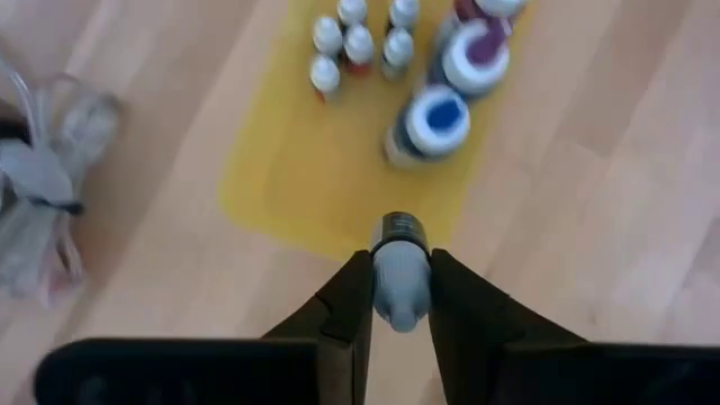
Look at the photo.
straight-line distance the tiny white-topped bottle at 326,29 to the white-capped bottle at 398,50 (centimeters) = 4.6
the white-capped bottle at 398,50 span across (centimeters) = 1.9
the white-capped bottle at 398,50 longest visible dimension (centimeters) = 3.4
